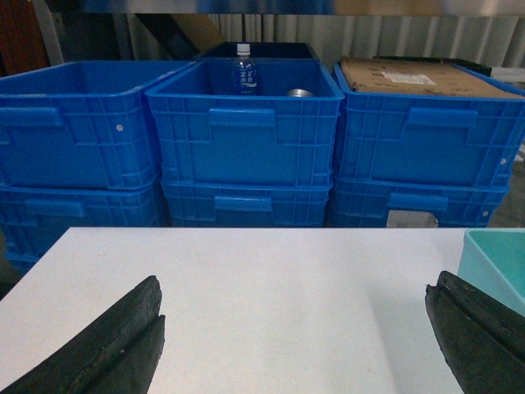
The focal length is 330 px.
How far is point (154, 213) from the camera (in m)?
0.621
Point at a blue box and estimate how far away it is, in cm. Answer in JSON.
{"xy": [271, 137], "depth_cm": 54.5}
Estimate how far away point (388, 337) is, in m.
0.380
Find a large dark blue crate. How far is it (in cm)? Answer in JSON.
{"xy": [425, 139], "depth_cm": 56.7}
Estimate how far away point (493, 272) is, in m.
0.333
